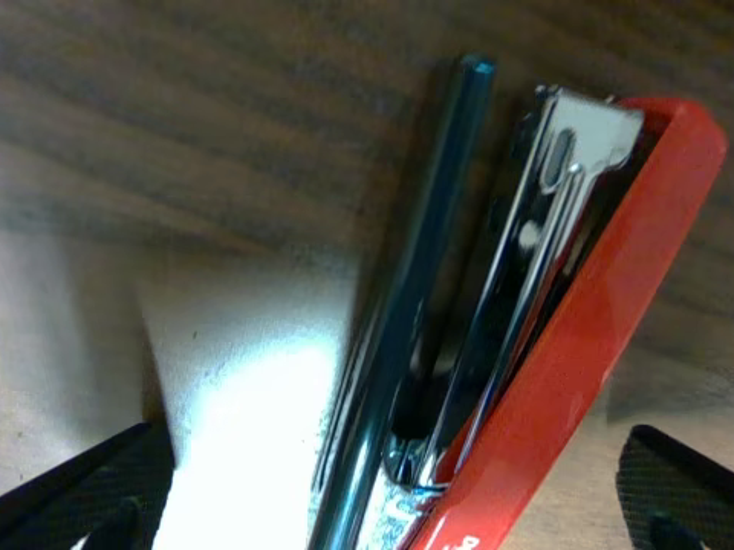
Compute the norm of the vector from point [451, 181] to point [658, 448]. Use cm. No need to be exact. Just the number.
6
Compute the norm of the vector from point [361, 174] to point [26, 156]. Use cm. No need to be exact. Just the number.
5
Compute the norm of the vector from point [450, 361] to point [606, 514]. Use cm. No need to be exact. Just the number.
7
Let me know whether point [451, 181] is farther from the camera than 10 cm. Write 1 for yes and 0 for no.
0
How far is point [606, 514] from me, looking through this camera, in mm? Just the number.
112
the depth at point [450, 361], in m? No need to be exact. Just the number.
0.08
